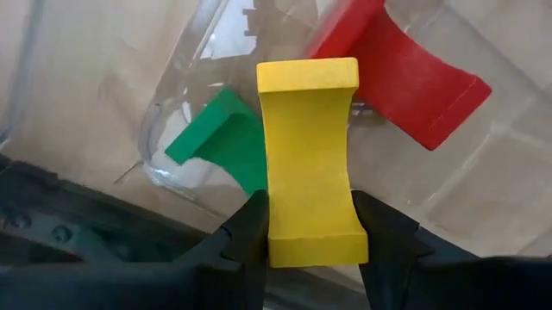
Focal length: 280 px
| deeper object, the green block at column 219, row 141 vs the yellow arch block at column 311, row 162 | green block |
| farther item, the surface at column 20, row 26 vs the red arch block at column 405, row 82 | surface at column 20, row 26 |
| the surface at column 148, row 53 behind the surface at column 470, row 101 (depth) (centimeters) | 2.6 |
